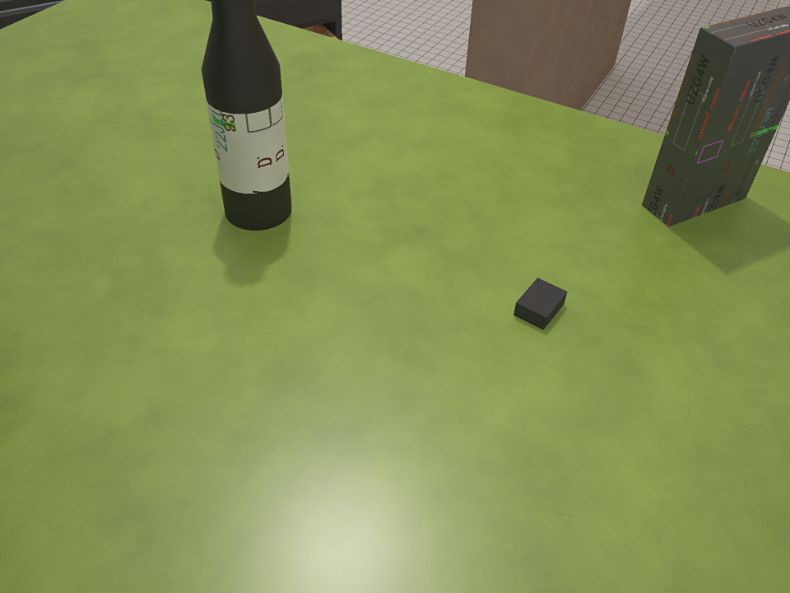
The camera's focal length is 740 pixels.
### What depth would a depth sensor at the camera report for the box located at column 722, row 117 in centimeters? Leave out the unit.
59.7

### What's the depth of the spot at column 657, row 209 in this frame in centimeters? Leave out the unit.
67.2

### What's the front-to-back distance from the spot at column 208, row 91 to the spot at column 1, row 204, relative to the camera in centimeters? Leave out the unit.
9.7

